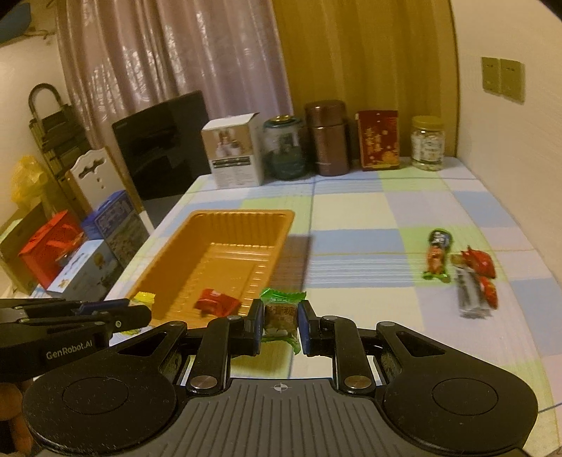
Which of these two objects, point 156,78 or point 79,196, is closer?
point 79,196

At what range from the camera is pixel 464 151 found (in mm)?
601

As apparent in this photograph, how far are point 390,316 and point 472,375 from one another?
29.1 cm

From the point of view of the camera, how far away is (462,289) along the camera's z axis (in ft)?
0.98

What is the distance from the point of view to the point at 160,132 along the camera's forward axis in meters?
0.82

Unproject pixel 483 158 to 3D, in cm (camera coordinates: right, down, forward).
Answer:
(52.9, -22.1, 50.3)

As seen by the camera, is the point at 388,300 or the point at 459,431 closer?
the point at 459,431

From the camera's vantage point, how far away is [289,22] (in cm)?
51.1

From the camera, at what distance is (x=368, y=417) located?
0.04 m

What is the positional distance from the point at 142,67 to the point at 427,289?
6.248 ft

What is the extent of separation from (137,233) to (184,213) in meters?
0.48

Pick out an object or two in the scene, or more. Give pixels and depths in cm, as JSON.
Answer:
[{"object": "green wrapped candy", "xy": [281, 313], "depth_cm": 12.9}, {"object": "orange tray", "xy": [225, 218], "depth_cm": 48.9}, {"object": "red wrapped candy", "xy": [216, 302], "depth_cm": 36.3}]

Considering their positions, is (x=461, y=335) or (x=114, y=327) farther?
(x=461, y=335)

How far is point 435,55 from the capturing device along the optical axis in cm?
48.8

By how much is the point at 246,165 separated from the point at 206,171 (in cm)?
40.4

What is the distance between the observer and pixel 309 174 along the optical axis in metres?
0.70

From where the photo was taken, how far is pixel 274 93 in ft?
4.41

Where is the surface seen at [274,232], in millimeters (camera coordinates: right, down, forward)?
(-8, -20, 472)
